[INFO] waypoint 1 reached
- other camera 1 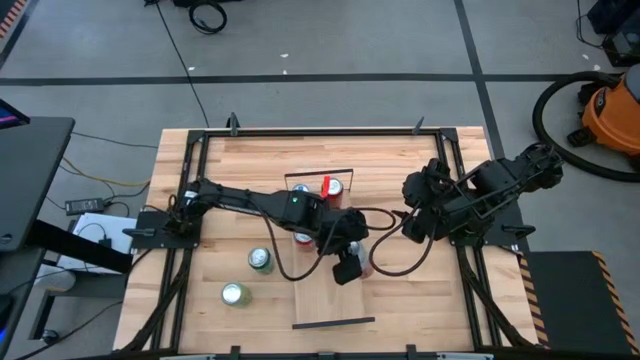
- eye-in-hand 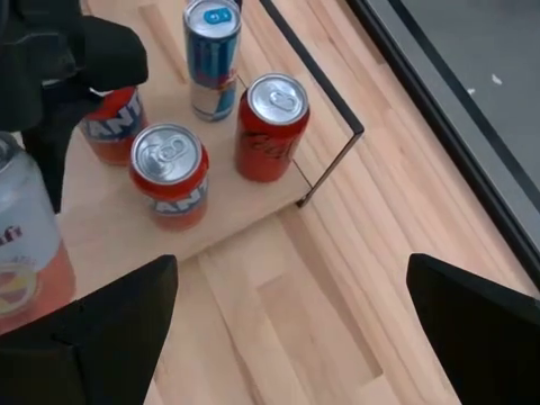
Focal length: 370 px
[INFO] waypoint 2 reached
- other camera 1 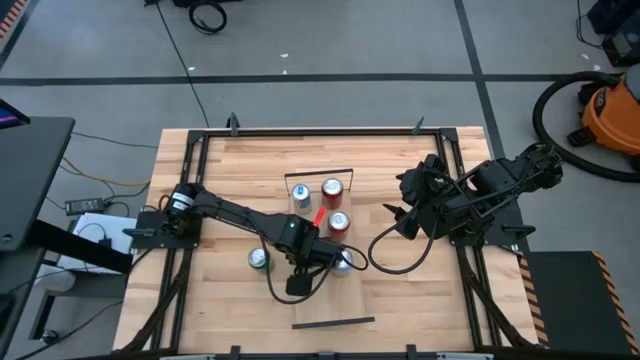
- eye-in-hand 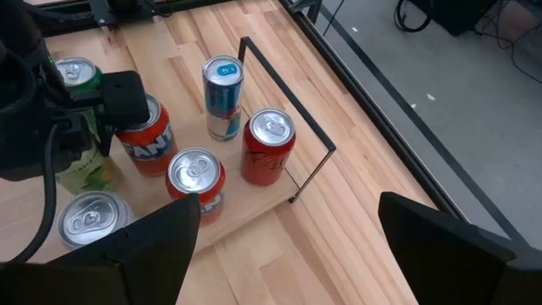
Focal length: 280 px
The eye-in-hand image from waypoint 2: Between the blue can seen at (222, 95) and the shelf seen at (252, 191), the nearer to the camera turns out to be the blue can.
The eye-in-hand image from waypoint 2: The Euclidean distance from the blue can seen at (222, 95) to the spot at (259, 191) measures 0.155 m.
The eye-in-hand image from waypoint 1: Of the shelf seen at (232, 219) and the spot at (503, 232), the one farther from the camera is the spot at (503, 232).
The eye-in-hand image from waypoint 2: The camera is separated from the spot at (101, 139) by 0.307 m.
